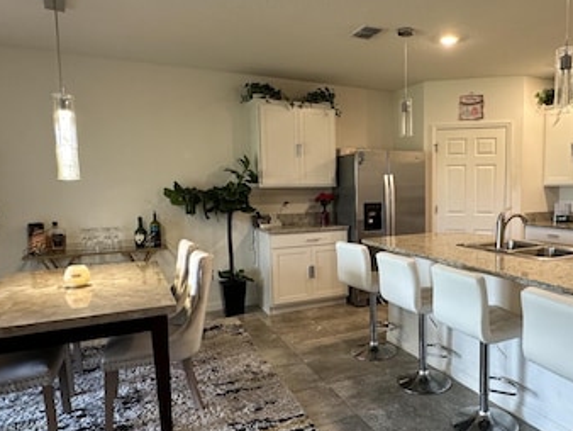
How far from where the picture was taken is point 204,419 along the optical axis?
9.06 feet

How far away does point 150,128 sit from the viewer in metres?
4.93

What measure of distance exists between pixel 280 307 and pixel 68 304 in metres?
2.51

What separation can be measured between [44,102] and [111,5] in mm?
1663

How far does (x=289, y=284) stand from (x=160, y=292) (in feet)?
7.18

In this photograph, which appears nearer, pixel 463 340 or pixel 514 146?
pixel 463 340

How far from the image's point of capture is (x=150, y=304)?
99.4 inches

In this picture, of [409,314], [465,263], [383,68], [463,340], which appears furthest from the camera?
[383,68]

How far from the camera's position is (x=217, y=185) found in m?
5.12

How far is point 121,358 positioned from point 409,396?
1.67 metres

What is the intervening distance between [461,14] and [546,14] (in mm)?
597

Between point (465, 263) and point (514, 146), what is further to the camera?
point (514, 146)

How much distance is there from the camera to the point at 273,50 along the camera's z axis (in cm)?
418

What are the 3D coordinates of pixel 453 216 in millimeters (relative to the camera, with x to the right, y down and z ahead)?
(1971, 11, 5052)

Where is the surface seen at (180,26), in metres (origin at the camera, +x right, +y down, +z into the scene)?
(-0.73, -1.41, 3.72)

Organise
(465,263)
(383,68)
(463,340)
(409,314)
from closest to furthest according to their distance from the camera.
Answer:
1. (465,263)
2. (463,340)
3. (409,314)
4. (383,68)

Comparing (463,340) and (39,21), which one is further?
(39,21)

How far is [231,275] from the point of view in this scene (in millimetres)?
4992

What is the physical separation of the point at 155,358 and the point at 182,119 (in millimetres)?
3004

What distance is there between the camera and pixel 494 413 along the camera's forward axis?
7.77ft

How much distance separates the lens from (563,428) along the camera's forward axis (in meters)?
2.08

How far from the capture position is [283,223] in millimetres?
5368

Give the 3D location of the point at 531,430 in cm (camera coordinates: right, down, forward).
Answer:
(133, 118, 223)
